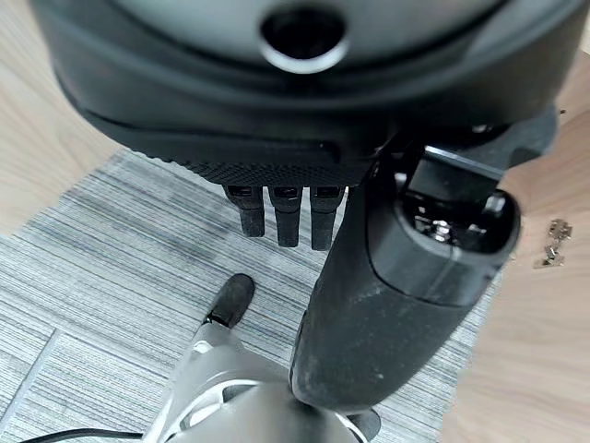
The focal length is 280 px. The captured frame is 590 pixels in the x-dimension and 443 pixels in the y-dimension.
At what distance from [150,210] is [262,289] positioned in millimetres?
285

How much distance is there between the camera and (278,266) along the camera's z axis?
60.7 centimetres

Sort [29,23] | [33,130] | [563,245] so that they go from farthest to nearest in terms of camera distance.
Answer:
[563,245]
[33,130]
[29,23]

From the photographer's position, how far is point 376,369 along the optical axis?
0.289 feet

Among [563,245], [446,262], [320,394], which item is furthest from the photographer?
[563,245]

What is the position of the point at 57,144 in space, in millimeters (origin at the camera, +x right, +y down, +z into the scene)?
(-402, -140, 452)

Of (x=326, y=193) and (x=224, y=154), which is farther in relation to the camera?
(x=326, y=193)

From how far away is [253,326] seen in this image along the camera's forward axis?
0.582 metres

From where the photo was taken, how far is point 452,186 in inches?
2.46

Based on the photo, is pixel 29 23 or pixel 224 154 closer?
pixel 224 154

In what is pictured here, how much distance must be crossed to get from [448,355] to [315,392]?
0.639m

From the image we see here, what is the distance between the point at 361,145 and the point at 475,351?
0.746m

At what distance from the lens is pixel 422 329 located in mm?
76

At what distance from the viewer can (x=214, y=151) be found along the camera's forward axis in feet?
0.216

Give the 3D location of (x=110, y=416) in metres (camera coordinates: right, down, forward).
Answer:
(-0.367, 0.346, 0.522)

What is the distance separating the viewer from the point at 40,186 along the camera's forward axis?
485 mm

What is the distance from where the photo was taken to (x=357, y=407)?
0.111 metres

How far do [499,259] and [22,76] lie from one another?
52.3cm

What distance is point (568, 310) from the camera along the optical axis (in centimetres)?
46.2

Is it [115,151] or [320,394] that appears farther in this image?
[115,151]

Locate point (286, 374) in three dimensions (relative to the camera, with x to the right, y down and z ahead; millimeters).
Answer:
(-17, 119, 234)

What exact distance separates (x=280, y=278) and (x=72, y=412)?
0.453m

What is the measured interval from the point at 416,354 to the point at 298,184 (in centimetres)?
6.2
